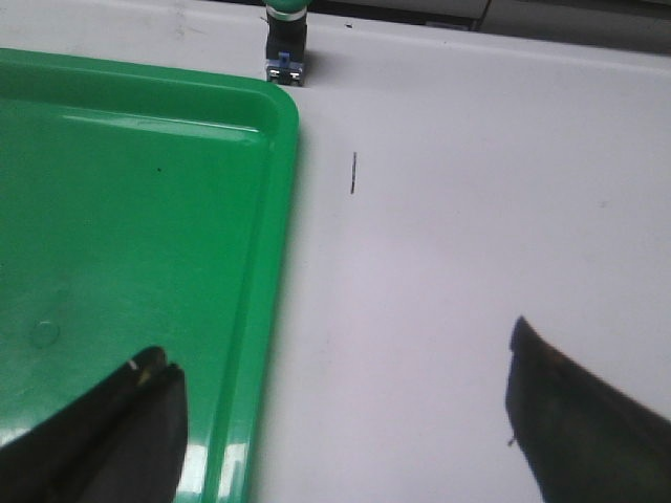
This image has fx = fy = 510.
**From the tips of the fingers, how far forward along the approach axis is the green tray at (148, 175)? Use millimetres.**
Roughly 255 mm.

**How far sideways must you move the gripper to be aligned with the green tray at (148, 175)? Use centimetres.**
Left: 13.3 cm.

